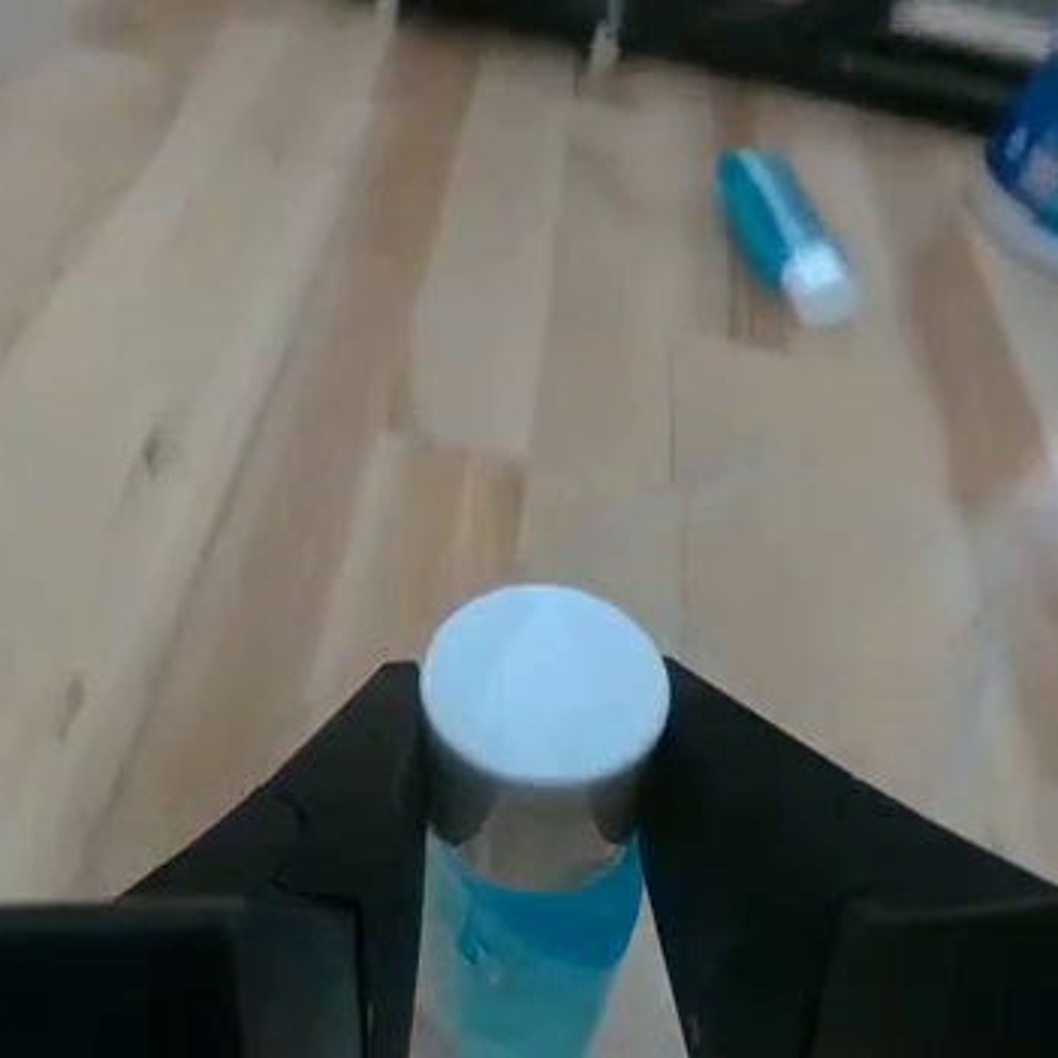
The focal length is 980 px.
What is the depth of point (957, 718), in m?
0.250
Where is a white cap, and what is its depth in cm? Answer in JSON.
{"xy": [815, 281], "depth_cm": 34.7}
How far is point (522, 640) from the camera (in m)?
0.091
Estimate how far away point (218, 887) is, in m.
0.059
